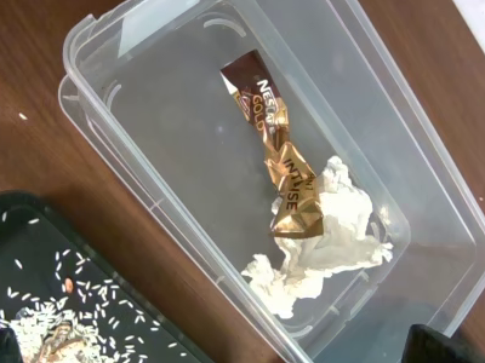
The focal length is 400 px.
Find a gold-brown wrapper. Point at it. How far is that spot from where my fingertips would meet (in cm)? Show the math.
Where the fingertips would meet: pixel (211, 348), depth ~ 9.5 cm
Gold-brown wrapper: pixel (296, 224), depth ~ 31.6 cm
Forward = object depth - fingertip depth = 31.6 - 9.5 = 22.1 cm
Right of the fingertips ~ 6.6 cm
Down from the fingertips ~ -2.1 cm
Straight-line distance = sqrt(forward**2 + right**2 + down**2) = sqrt(22.1**2 + 6.6**2 + (-2.1)**2) = 23.2 cm
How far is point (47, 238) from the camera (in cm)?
29.3
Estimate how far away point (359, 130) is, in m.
0.354
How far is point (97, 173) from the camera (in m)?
0.307
